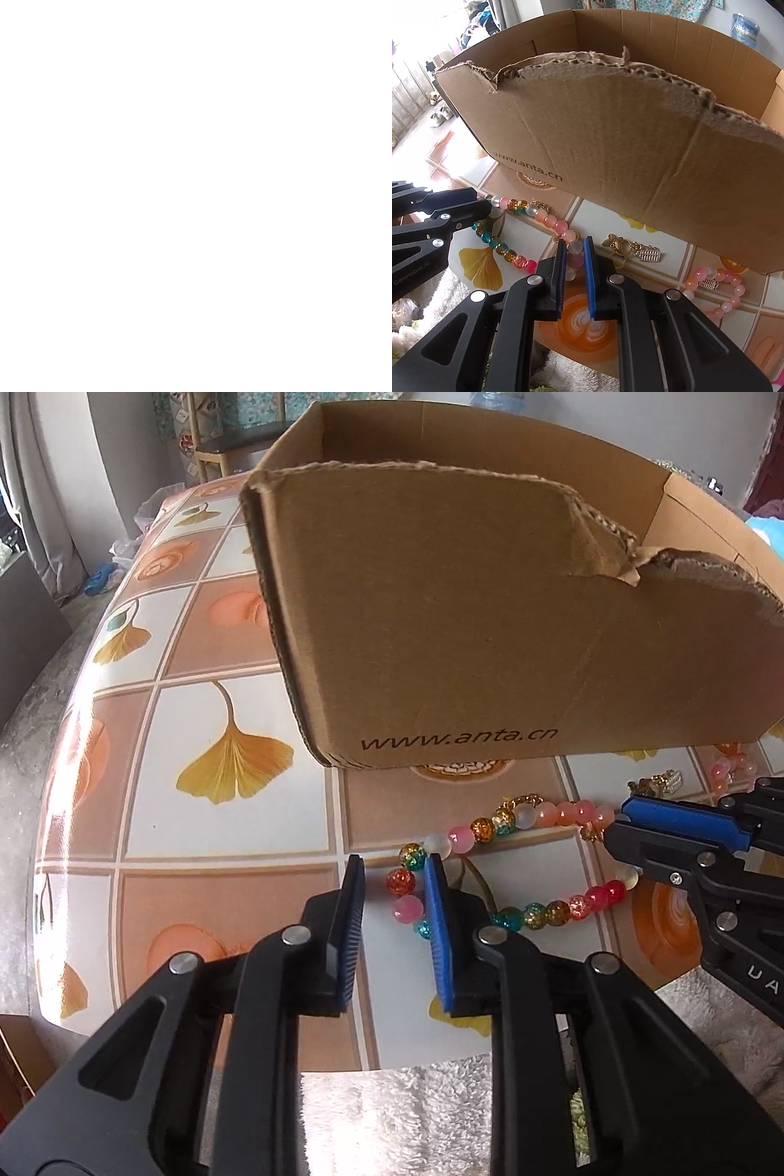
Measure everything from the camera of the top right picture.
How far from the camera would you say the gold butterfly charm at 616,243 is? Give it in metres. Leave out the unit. 0.130
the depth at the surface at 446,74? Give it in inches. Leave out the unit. 2.8
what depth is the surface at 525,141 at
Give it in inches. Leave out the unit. 4.4
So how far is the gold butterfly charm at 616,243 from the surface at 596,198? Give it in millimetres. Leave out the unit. 36
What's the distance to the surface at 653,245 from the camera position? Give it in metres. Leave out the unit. 0.126
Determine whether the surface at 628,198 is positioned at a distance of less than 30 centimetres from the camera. yes
